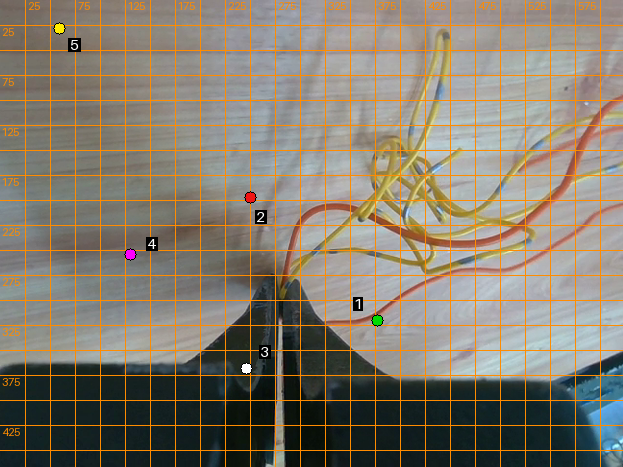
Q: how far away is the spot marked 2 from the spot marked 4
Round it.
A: about 4 cm
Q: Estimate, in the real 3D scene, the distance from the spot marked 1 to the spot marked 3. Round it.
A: about 14 cm
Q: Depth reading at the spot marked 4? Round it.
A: about 12 cm
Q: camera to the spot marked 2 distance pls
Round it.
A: about 12 cm
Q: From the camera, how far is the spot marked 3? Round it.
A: about 7 cm
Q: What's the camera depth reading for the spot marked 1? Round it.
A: about 20 cm
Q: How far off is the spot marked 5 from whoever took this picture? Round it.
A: about 8 cm
